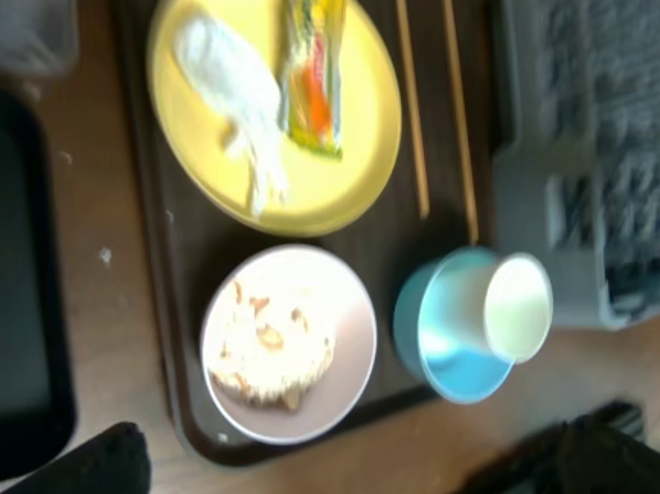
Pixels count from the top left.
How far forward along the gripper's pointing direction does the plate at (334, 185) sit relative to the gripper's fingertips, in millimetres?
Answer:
292 mm
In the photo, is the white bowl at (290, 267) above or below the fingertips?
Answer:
Above
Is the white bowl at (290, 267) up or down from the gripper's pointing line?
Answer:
Down
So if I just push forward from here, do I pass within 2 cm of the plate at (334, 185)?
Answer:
No
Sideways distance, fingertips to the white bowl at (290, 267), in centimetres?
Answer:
3.8 cm to the left
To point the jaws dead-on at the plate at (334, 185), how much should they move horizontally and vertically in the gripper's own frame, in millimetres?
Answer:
11 mm to the left / 36 mm down
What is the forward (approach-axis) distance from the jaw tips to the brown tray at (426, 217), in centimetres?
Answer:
33.1 cm
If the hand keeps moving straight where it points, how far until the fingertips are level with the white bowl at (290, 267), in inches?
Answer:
8.6 in
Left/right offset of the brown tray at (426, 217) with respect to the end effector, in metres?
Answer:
0.065 m to the right
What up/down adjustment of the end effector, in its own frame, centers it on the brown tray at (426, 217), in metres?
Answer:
0.075 m down
